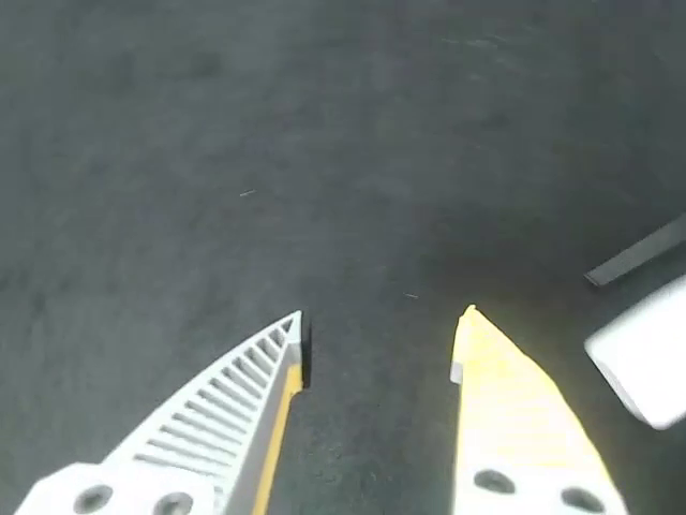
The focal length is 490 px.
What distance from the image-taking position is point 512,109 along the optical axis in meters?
0.19

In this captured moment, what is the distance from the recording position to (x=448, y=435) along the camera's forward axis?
0.629 feet

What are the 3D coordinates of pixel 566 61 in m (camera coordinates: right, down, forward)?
(0.089, -0.071, 0.185)

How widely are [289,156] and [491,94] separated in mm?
81

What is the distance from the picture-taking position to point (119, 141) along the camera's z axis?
197mm

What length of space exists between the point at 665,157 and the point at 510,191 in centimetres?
5.8

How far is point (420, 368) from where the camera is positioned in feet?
0.63

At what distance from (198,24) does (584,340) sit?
0.19 metres

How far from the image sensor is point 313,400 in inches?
7.66

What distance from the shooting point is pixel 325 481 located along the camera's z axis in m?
0.20

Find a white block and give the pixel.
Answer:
(643,366)

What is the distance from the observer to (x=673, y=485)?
187mm

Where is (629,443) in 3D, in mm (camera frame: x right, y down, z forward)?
(115, 74, 188)

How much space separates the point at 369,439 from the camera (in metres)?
0.19
